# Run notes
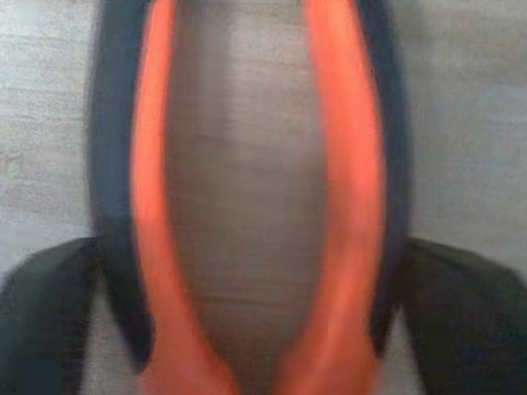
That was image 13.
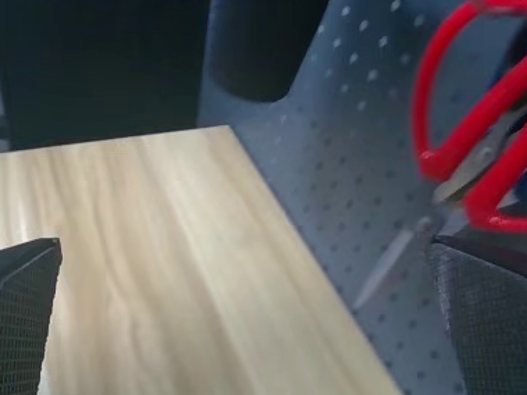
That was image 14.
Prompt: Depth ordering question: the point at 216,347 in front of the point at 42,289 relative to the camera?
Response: No.

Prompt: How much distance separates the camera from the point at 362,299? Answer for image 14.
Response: It's about 42.3 centimeters away.

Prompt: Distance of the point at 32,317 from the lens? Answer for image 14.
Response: It's 8.3 centimeters away.

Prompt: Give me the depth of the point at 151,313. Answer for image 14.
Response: 41.0 centimeters, roughly.

